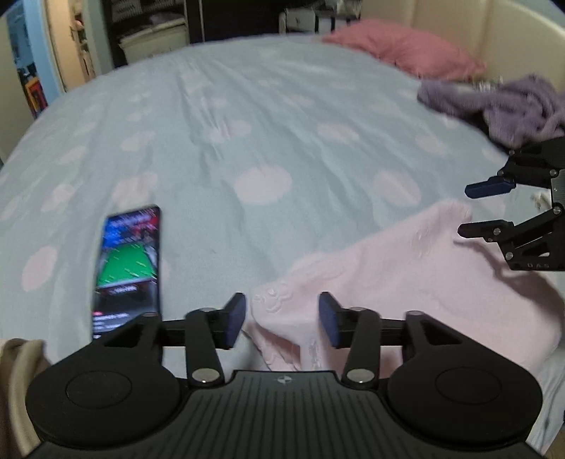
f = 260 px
- At what distance from the camera does the lit phone at pixel (129, 265) appear? Answer in a sentence.
- The lit phone at pixel (129, 265) appears at a camera distance of 234 millimeters.
- I'd like the distance from the camera to the bedspread at pixel (265, 124). Answer in a sentence.
- The camera's distance to the bedspread at pixel (265, 124) comes out to 430 millimeters.
- Estimate the distance between the camera and the point at (462, 250). Answer in a sentence.
- Relative to the camera, the point at (462, 250) sits at a depth of 224 millimeters.
- Measure how far the pink garment at pixel (406, 282) and the bedspread at pixel (265, 124) are from each other. Answer in a sentence.
- distance from the pink garment at pixel (406, 282) to the bedspread at pixel (265, 124) is roughly 354 millimeters
- Please compare the pink garment at pixel (406, 282) and the point at (420, 139) and say which is nearer to the camera. Answer in a sentence.
- Of the pink garment at pixel (406, 282) and the point at (420, 139), nearest the camera position is the pink garment at pixel (406, 282).
- The point at (230, 73) or the point at (435, 231): which one is nearer the camera? Answer in a sentence.
- The nearer to the camera, of the point at (230, 73) and the point at (435, 231), is the point at (435, 231).
- distance the point at (435, 231) and the lit phone at pixel (129, 265)
Answer in a sentence.
- Measured point to point, the point at (435, 231) and the lit phone at pixel (129, 265) are 310 millimeters apart.
- Let me know whether the point at (432, 364) is farther from the camera than 100 millimeters. (Y/N)
- N.
